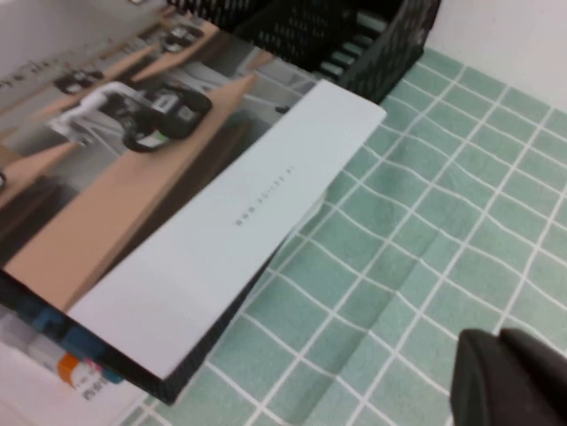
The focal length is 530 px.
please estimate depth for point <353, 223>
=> Depth: 0.404 m.
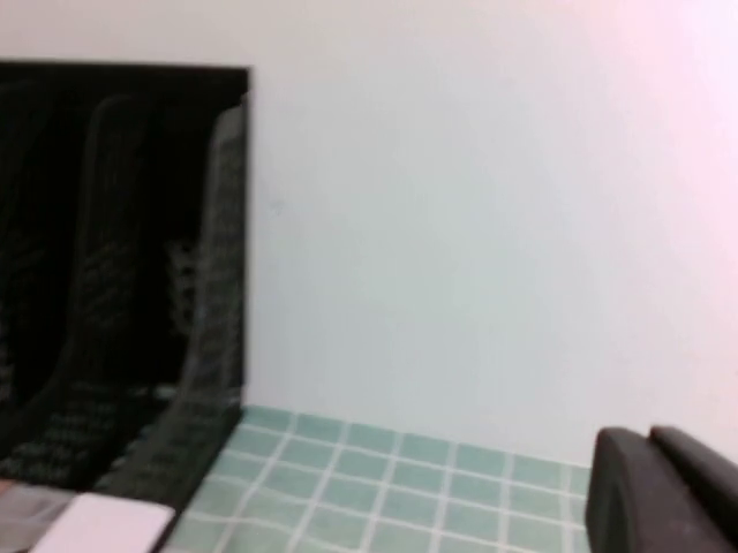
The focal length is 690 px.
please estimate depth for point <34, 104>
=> Depth: 0.538 m.
